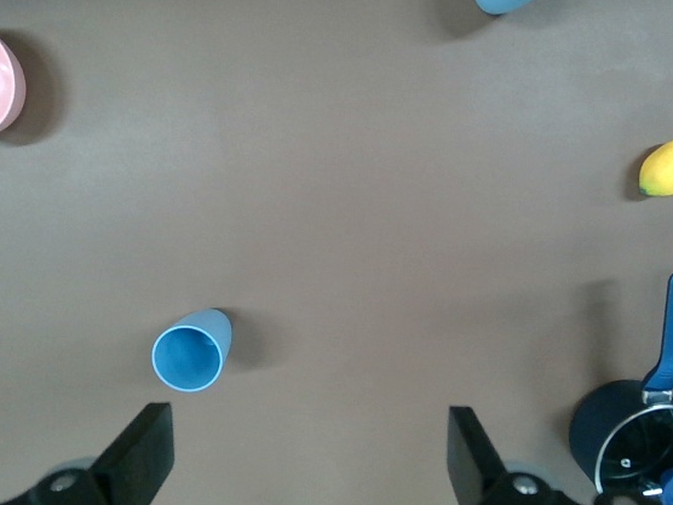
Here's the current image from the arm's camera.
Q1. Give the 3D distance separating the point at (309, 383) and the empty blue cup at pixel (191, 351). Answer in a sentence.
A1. They're about 16.3 centimeters apart.

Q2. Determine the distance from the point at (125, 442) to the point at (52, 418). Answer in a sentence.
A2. My estimate is 64.9 centimeters.

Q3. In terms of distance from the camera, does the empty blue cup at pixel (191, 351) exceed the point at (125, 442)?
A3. Yes.

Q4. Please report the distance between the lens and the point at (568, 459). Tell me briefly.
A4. Roughly 67.0 centimeters from the viewpoint.

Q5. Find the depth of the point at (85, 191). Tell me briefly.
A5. Maybe 59.6 centimeters.

